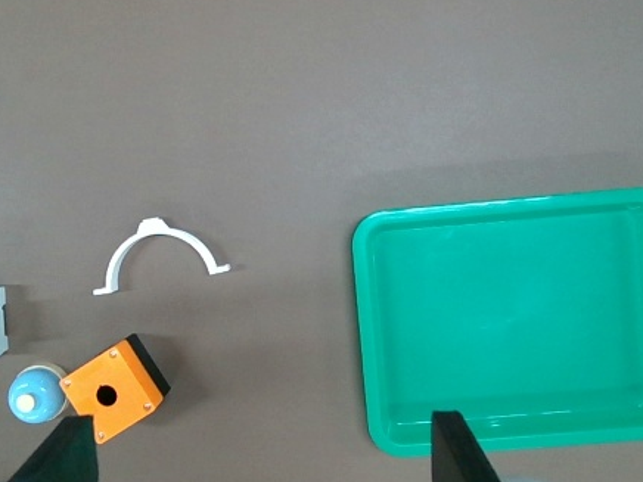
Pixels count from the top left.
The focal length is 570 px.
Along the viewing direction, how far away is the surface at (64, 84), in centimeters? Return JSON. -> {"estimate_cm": 61.7}
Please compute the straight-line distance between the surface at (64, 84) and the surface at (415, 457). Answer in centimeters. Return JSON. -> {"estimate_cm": 56.8}
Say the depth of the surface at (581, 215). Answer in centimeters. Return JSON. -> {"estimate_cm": 61.9}
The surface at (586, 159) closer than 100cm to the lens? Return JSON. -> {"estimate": true}
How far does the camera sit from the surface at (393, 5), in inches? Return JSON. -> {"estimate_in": 23.9}
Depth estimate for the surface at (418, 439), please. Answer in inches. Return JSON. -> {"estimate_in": 24.5}
